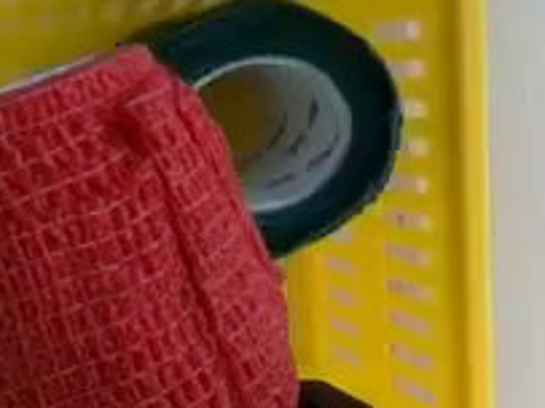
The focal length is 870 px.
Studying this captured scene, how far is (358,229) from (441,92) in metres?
0.039

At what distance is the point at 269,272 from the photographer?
0.347 ft

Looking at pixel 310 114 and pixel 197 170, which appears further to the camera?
pixel 310 114

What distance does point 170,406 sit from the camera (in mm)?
93

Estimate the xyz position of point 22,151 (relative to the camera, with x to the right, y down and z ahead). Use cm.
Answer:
(-2.6, -0.6, 8.8)

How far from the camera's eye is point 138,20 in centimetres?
17.1

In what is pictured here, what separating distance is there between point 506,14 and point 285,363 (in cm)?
14.5

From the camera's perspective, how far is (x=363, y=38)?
0.176m

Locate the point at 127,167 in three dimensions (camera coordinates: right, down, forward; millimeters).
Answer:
(-16, -4, 93)

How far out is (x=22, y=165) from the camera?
0.287ft

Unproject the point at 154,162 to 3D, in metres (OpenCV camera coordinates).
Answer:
(-0.013, -0.004, 0.094)

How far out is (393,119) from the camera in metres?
0.167

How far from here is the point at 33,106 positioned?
8.9 centimetres

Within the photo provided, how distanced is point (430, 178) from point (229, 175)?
0.251 feet

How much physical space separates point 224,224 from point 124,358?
0.063 feet

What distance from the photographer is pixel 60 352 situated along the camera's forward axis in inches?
3.53

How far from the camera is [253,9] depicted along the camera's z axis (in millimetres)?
160
